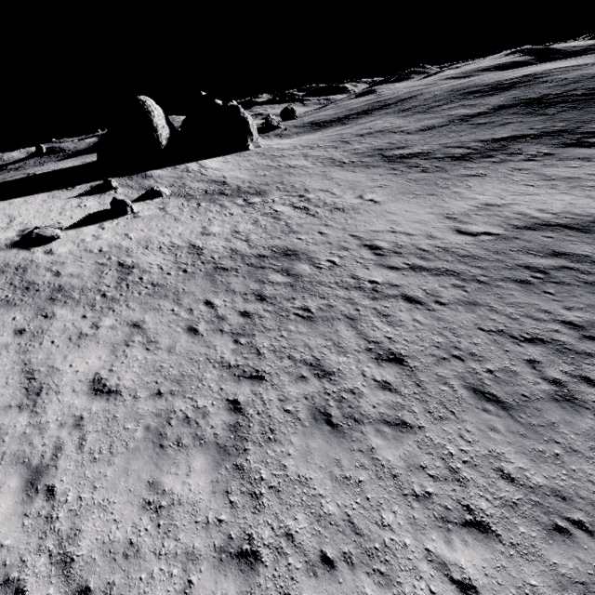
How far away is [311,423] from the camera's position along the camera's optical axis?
7.36 m

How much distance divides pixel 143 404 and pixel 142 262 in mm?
9656

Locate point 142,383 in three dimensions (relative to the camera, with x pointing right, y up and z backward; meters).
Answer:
(-4.61, -2.56, -8.85)

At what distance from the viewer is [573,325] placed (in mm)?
9000

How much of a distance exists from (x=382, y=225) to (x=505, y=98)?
40142 millimetres

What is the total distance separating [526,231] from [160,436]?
56.0 ft

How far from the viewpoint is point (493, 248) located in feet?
43.8

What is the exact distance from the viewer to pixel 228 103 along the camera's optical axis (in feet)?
127

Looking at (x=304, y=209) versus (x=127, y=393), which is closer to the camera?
(x=127, y=393)

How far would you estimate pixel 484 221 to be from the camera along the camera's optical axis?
51.4 ft

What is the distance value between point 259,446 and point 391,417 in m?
3.26

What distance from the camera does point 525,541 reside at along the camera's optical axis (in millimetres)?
5137

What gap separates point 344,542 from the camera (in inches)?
211

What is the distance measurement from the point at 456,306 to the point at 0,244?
79.6 ft

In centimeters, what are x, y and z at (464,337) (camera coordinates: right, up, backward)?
(518, -123, -923)

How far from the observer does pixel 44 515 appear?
6.09 m

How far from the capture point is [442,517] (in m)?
5.53

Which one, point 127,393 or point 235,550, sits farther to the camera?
point 127,393

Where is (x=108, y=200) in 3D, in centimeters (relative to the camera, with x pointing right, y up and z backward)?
(-1551, 797, -2439)

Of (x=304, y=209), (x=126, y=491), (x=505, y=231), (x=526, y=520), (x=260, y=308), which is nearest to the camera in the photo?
(x=526, y=520)

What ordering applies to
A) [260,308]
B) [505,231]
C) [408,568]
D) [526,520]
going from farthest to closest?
[505,231]
[260,308]
[526,520]
[408,568]

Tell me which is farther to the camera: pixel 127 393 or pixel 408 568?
pixel 127 393

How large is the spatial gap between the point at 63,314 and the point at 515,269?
59.5 ft
